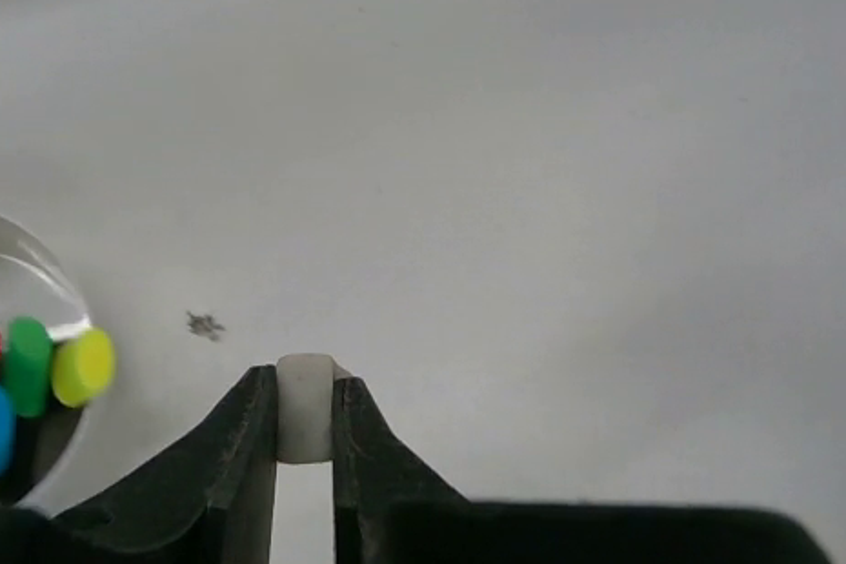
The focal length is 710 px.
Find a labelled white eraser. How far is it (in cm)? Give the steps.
Location: (302, 375)
Edge pixels: (312, 355), (312, 463)
Apparent size = 463 - 355 = 108 px
Real size ~ 2.3 cm
Distance from the camera = focal length * real size / apparent size = 710 * 2.3 / 108 = 15.1 cm
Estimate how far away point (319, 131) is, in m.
0.45
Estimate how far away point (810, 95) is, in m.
0.54
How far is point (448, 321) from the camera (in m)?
0.44
